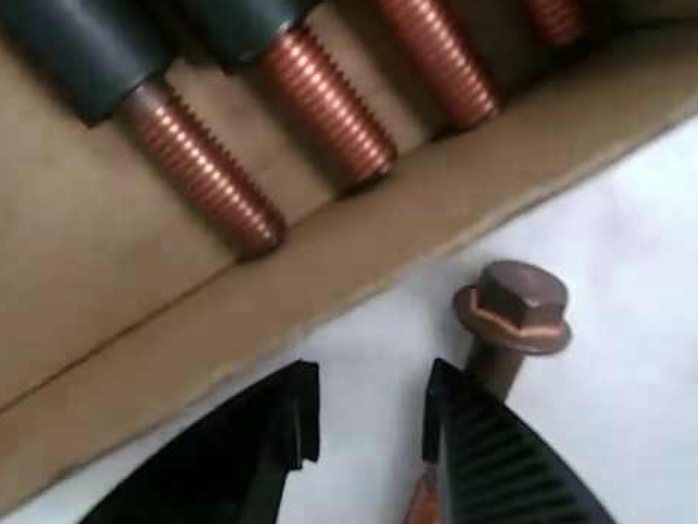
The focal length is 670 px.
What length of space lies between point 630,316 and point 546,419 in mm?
27

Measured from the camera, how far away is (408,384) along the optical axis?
0.132 meters

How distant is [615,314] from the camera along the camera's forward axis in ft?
0.412

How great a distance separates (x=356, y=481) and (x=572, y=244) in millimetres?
66

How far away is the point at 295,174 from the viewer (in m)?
0.112

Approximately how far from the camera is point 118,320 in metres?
0.123

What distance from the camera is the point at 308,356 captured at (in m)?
0.131

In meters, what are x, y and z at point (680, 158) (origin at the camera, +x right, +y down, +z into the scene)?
(0.056, -0.017, 0.115)

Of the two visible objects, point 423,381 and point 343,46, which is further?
point 423,381

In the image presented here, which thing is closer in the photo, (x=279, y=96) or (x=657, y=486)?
(x=279, y=96)

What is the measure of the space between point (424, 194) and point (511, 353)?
38 mm

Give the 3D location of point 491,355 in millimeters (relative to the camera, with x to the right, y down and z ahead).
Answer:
(24, 16, 113)

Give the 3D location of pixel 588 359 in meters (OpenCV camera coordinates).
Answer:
(0.046, 0.019, 0.129)

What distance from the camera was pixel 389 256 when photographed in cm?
7.3

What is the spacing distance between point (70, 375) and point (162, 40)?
2.46 inches

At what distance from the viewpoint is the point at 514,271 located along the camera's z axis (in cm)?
11.1

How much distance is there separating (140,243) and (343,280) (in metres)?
0.055

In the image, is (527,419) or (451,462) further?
(527,419)

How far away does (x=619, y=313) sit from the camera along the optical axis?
12.6 centimetres

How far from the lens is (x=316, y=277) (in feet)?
0.271

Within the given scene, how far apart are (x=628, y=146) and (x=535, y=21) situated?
44 millimetres
